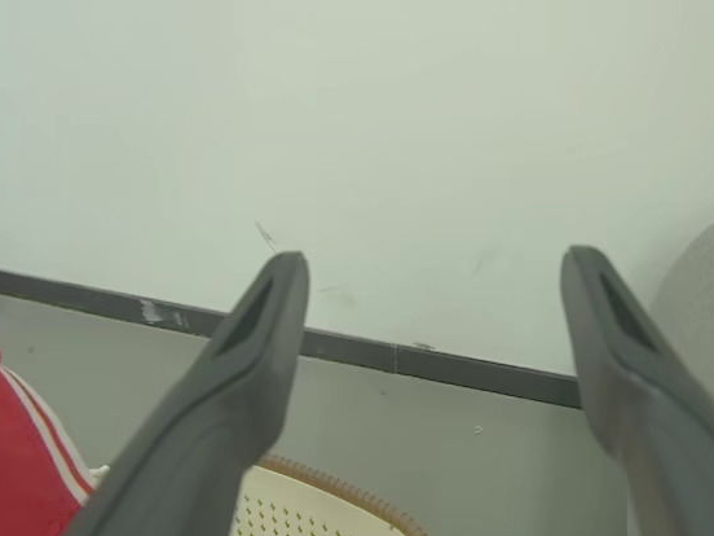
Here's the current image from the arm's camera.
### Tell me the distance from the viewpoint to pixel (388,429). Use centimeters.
About 72 cm.

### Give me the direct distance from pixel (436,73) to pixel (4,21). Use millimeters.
About 484 mm, straight-line.

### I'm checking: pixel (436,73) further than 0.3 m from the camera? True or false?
true

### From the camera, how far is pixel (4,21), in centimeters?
The camera is 70 cm from pixel (4,21).

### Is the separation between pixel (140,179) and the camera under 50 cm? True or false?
false

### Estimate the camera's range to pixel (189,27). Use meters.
It's 0.62 m away.

